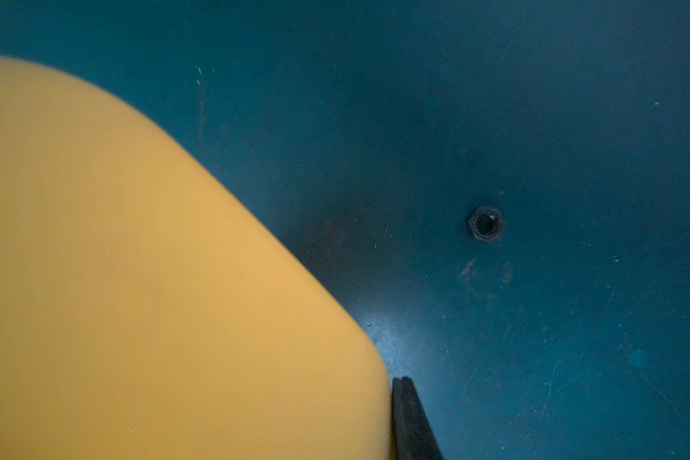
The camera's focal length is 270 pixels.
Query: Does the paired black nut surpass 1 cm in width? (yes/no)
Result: Yes
